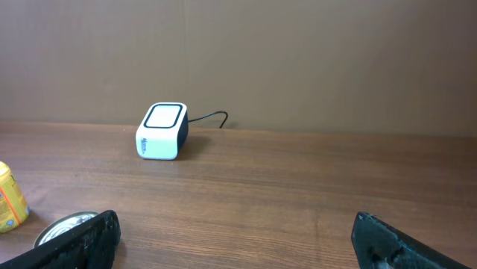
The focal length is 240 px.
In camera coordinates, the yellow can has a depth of 34 cm.
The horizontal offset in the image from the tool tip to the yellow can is 32 cm to the left.
